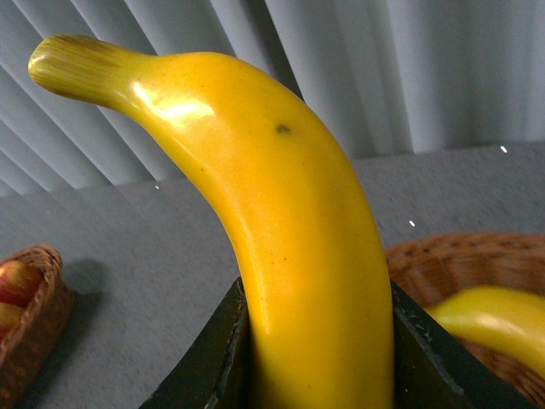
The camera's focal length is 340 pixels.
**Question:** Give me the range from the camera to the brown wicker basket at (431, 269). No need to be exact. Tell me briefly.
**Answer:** Close to 23 centimetres.

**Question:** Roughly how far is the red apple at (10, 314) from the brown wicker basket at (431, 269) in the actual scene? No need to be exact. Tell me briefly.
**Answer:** 46 centimetres or so.

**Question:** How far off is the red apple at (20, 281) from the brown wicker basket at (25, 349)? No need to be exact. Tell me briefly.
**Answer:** It's about 11 centimetres.

